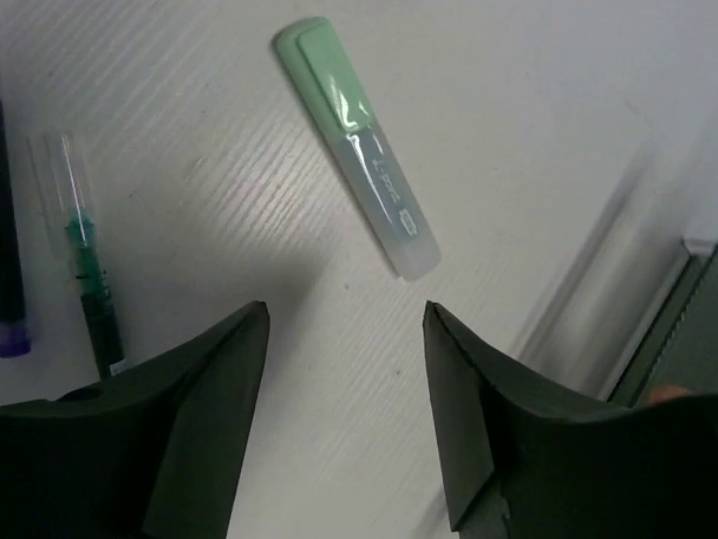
Straight-line range from the fingertips to the green marker at pixel column 58, row 160: 11.3 cm.
Seen from the camera, the green highlighter at pixel column 309, row 49 lies at a depth of 17.9 cm.
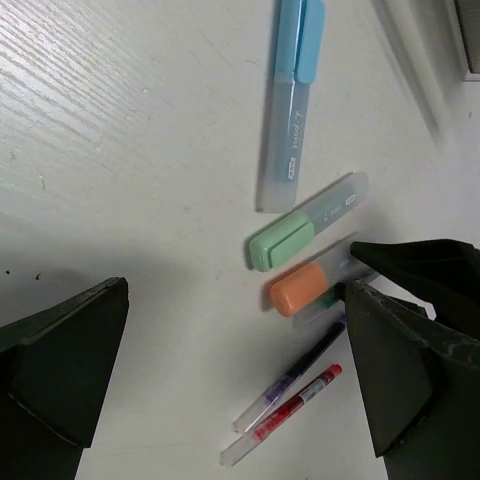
Straight-line range from the fingertips to the green marker at pixel column 272, row 247: 9.0 cm.
Seen from the camera, the blue marker at pixel column 301, row 20 lies at a depth of 19.8 cm.
